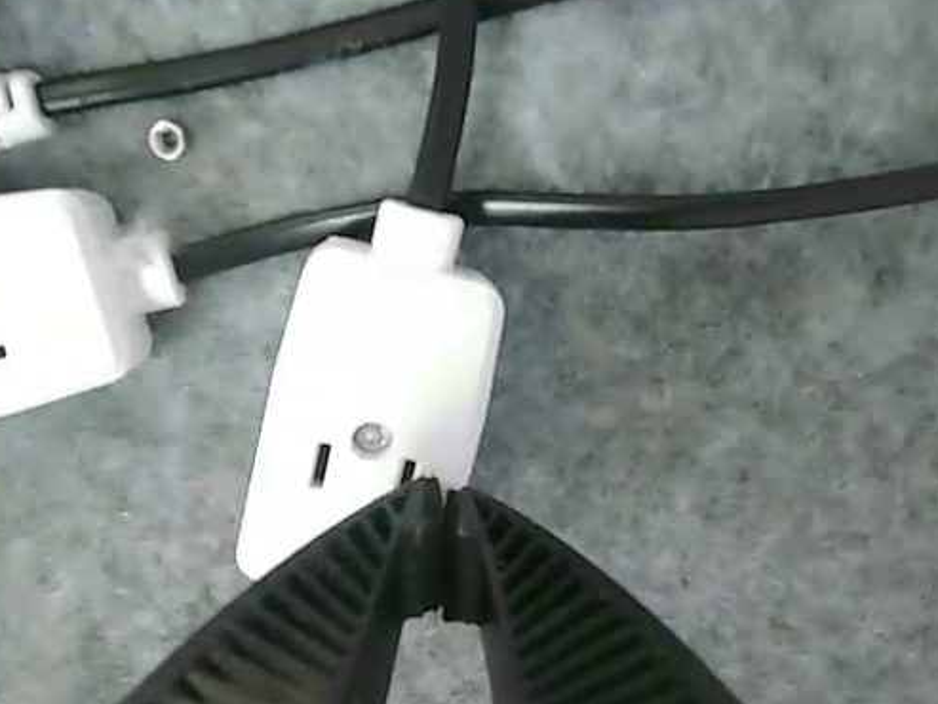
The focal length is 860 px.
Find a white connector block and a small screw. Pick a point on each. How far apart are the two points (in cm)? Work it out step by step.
White connector block: at (21, 295), depth ~ 12.1 cm
Small screw: at (164, 137), depth ~ 13.3 cm
Difference across the image ~ 3.0 cm
Depth difference = 13.3 - 12.1 = 1.2 cm
Straight-line distance = sqrt(difference across the image**2 + depth difference**2) = sqrt(3.0**2 + 1.2**2) = 3.2 cm
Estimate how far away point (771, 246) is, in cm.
13.7
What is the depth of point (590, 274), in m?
0.138
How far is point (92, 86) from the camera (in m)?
0.130
